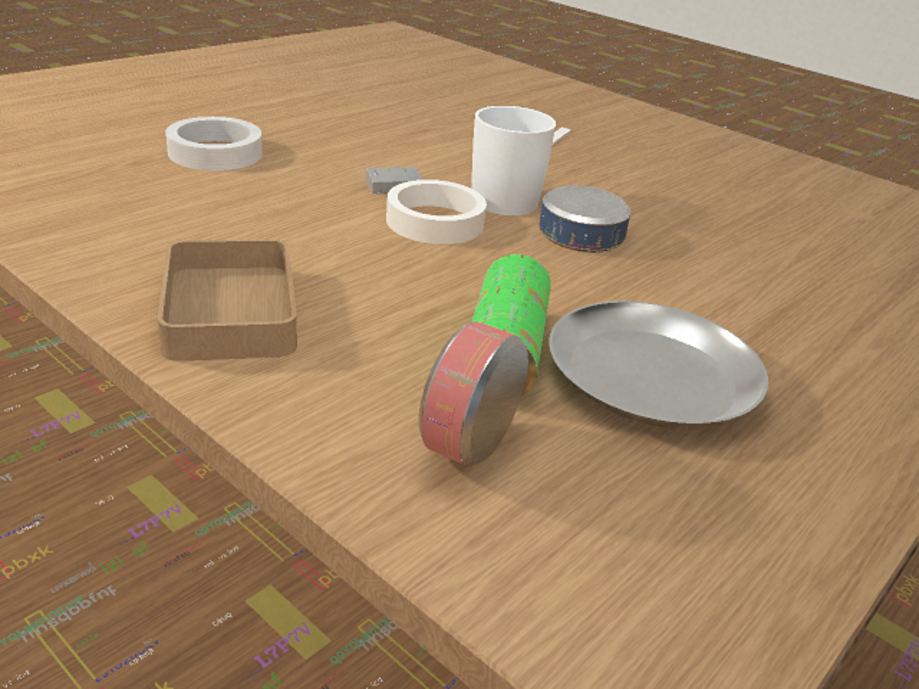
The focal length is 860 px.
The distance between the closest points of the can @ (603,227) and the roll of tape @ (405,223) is 5.4 centimetres.
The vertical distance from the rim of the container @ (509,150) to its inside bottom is 8.2 centimetres.
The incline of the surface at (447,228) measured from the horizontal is 90°.
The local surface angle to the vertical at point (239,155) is 0°.
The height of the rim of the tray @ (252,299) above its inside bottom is 2.5 centimetres.
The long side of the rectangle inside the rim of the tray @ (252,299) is 12.6 centimetres.
